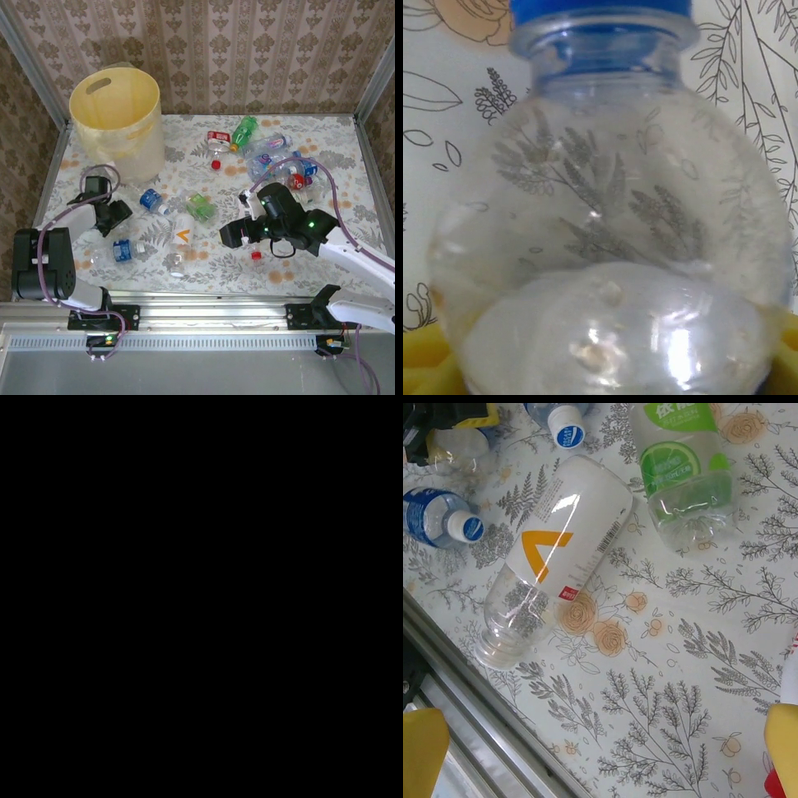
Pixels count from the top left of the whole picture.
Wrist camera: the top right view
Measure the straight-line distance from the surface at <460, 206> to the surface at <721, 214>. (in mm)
69 mm.
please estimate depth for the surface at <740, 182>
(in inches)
3.8 in.
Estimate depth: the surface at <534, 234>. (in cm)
7.9 cm.
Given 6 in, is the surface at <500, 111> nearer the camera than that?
Yep.
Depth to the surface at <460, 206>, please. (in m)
0.084 m.
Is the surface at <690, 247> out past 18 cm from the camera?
Nope.
